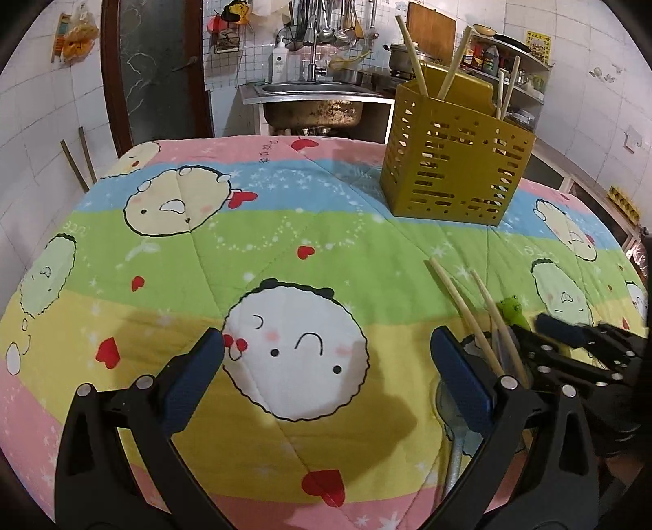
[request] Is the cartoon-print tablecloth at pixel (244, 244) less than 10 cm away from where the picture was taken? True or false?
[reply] False
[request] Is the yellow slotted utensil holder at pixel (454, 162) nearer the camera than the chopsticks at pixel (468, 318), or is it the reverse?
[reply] The chopsticks
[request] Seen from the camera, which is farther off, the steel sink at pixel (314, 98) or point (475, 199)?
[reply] The steel sink at pixel (314, 98)
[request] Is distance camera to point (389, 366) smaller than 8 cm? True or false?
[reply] False
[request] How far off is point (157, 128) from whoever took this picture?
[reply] About 109.3 cm
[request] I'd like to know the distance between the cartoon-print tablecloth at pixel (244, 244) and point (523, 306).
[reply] About 25.7 cm
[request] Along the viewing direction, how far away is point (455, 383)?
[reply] About 8.4 cm
